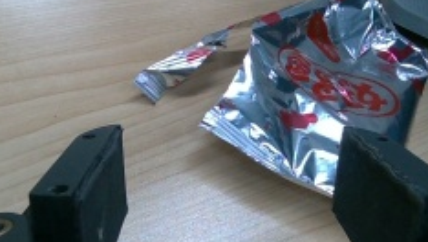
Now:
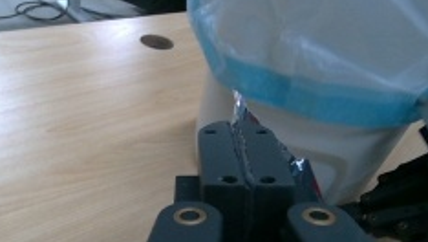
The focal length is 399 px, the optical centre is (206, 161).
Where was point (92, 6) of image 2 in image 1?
out of view
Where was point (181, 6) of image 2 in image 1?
out of view
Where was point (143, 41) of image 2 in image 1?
out of view
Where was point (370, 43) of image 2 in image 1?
out of view
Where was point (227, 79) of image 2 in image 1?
out of view
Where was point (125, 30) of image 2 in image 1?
out of view
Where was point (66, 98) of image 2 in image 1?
out of view
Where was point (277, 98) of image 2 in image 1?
out of view
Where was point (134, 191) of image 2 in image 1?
out of view
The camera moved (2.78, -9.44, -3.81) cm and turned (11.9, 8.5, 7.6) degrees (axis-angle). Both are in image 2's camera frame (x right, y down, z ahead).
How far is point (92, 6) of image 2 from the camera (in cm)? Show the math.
Same point in image 1: out of view, so can't triangulate
Estimated depth: about 220.6 cm
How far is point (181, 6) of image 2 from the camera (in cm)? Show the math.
Same point in image 1: out of view, so can't triangulate
Estimated depth: about 201.7 cm
